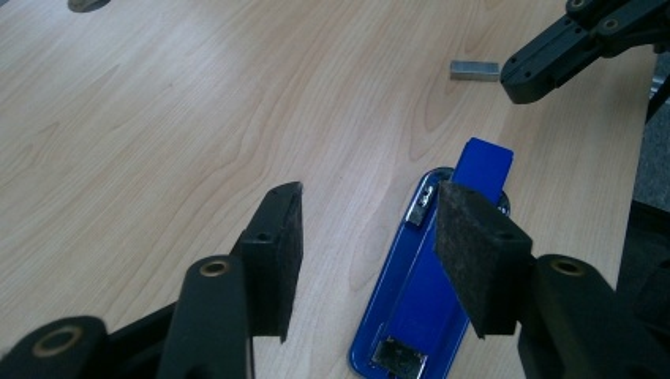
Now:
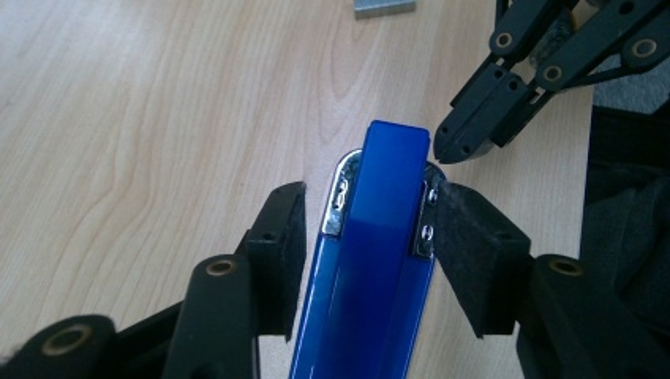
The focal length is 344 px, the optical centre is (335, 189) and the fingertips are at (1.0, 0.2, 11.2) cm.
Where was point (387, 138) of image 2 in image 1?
[481, 149]
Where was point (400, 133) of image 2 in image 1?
[490, 150]
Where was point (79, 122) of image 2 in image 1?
[221, 107]
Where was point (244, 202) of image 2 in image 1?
[340, 190]
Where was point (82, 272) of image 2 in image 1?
[199, 215]
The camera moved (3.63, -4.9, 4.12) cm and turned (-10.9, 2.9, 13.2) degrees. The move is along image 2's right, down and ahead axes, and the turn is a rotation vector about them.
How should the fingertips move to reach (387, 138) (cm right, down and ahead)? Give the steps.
Match in image 1: (481, 149)
Lens distortion: small
With the camera's turn undone = (481, 149) rotated by (10.9, -2.9, -13.2) degrees = (447, 50)
Parallax in y = 50 - 138 = -88 px
Pixels from centre = 50 - 189 = -139 px
Depth = (focal length × move down - pixels from centre × move ahead) / parallax = (344 × (-4.9) - (-139) × 4.12) / (-88) = (-1685.6 - (-572.68)) / (-88) = -1112.92 / (-88) = 12.6 cm
Right of the camera = (x - centre x) × depth / focal length = (387 - 335) × 12.6 / 344 = 1.9 cm
Down from the camera = (y - centre y) × depth / focal length = (138 - 189) × 12.6 / 344 = -1.9 cm
Offset = (right, down, depth) - fingertips = (1.9, -1.9, 12.6) - (1.0, 0.2, 11.2) = (0.9, -2.1, 1.4) cm
Between the fingers? no
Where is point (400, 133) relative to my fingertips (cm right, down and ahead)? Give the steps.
Match in image 1: (490, 150)
Lens distortion: small
With the camera's turn undone = (490, 150) rotated by (10.9, -2.9, -13.2) degrees = (456, 49)
Parallax in y = 49 - 133 = -84 px
Pixels from centre = 49 - 189 = -140 px
Depth = (focal length × move down - pixels from centre × move ahead) / parallax = (344 × (-4.9) - (-140) × 4.12) / (-84) = (-1685.6 - (-576.8)) / (-84) = -1108.8 / (-84) = 13.2 cm
Right of the camera = (x - centre x) × depth / focal length = (400 - 335) × 13.2 / 344 = 2.5 cm
Down from the camera = (y - centre y) × depth / focal length = (133 - 189) × 13.2 / 344 = -2.1 cm
Offset = (right, down, depth) - fingertips = (2.5, -2.1, 13.2) - (1.0, 0.2, 11.2) = (1.5, -2.3, 2.0) cm
Between the fingers? no
